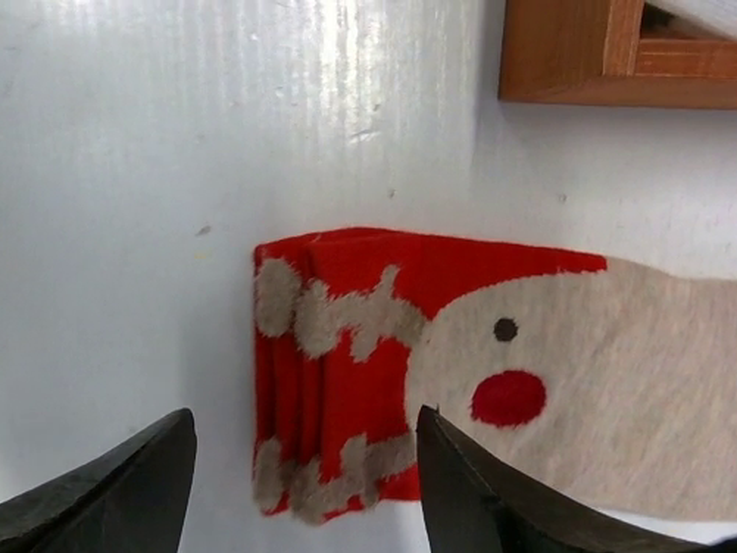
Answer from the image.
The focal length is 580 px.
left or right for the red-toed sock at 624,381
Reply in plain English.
With the gripper as reference, the red-toed sock at 624,381 sits to the right.
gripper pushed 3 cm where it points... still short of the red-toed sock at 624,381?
no
